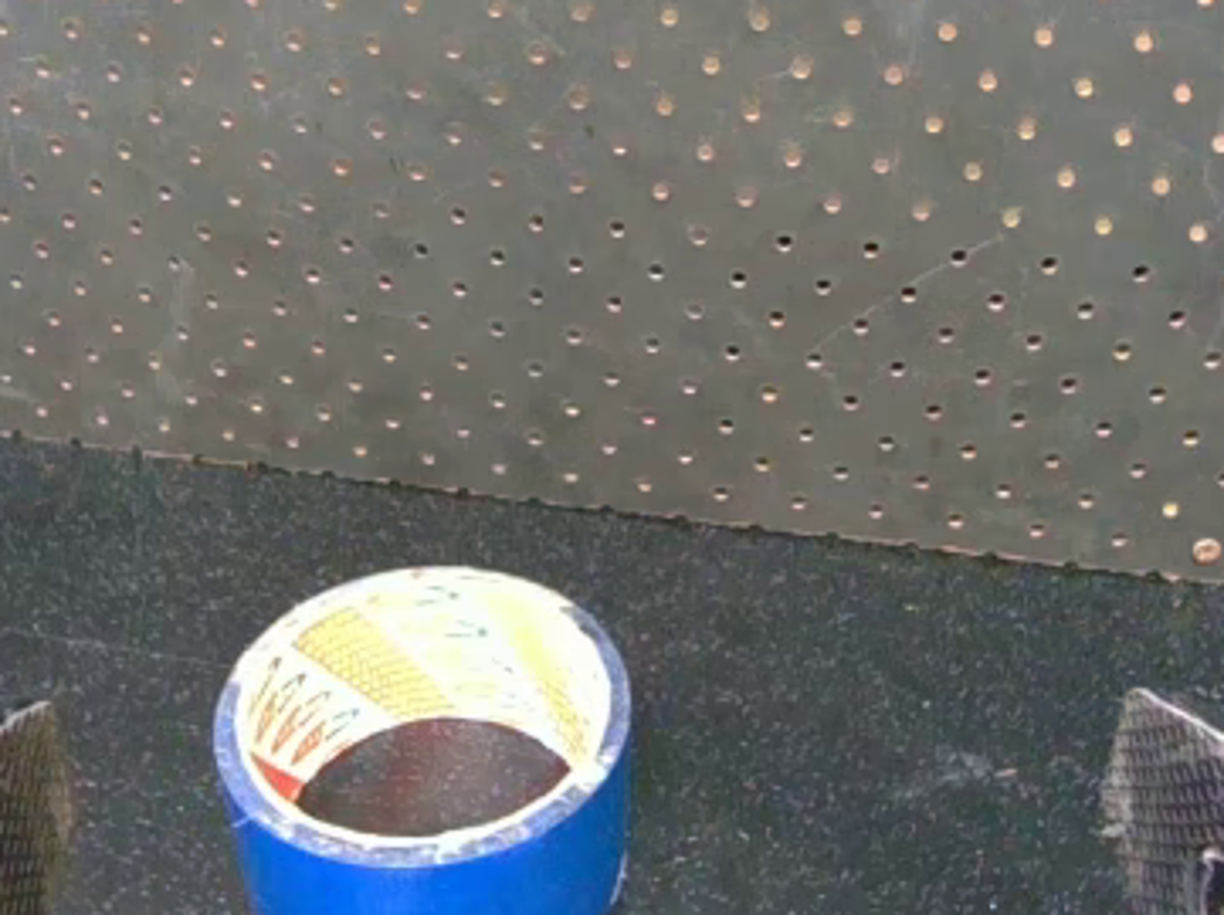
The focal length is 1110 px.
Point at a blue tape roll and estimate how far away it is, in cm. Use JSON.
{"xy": [479, 899], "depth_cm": 22.4}
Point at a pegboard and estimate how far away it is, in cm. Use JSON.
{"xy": [1008, 174], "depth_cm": 31.7}
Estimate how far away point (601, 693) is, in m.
0.260
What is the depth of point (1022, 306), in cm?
33.3
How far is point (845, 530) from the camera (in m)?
0.377
